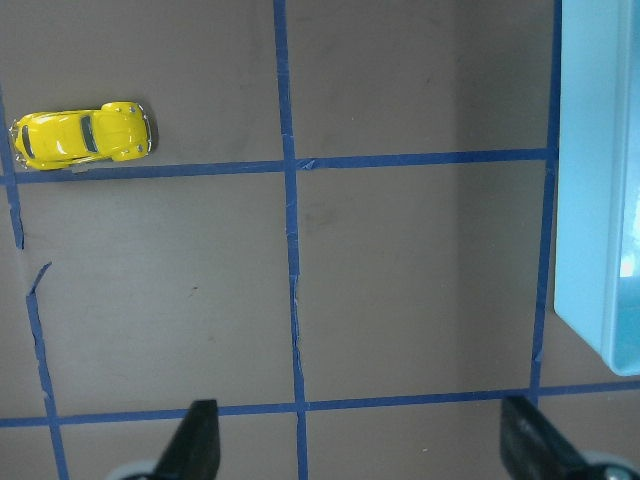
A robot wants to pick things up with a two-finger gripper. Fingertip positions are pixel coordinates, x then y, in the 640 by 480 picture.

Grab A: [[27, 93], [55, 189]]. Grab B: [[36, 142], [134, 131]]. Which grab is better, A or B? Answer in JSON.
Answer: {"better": "A", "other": "too_narrow"}

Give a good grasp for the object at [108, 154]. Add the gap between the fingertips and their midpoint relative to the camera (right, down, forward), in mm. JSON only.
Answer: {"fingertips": [[72, 98], [88, 175]], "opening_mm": 65, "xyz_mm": [-207, -88, 398]}

